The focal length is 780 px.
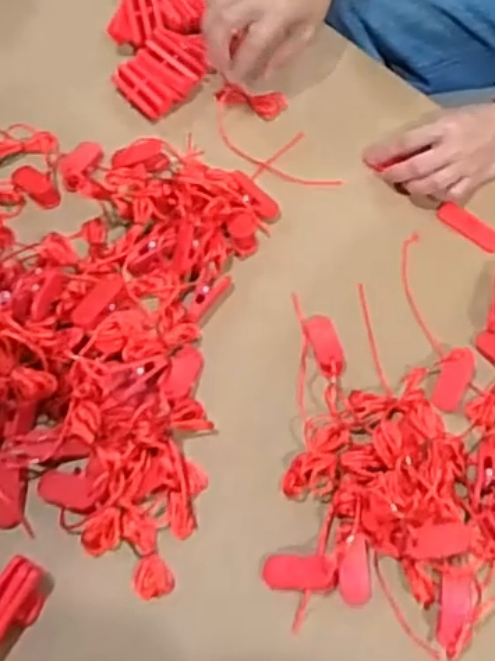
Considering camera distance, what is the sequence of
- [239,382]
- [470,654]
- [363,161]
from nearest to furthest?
[470,654], [239,382], [363,161]

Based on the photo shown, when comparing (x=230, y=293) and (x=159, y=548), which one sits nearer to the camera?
(x=159, y=548)

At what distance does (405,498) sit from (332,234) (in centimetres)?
23.3

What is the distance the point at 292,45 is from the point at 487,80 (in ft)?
0.97

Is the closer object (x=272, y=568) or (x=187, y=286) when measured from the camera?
(x=272, y=568)

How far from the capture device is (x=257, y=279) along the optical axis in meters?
0.66

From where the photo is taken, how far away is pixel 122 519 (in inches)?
22.96

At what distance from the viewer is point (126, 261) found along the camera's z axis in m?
0.65

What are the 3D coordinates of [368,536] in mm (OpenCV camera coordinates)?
(85, 139, 556)

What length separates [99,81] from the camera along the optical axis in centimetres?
77.0

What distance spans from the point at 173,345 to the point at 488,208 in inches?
11.63

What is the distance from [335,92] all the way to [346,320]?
22.7 centimetres

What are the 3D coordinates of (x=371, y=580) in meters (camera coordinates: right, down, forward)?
(0.087, 0.169, 0.560)

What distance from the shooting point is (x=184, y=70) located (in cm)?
72.0

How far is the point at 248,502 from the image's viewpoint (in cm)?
59.2

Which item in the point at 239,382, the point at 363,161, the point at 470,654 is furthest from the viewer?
the point at 363,161

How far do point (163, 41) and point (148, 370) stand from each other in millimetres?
324

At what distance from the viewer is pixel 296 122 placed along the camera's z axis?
0.71m

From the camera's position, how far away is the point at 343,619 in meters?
0.56

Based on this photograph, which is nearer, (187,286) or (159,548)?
(159,548)

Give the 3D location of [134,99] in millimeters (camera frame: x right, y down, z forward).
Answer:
(-104, -214, 718)

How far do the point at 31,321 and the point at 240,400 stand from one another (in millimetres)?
164

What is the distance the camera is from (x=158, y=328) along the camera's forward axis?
2.082ft
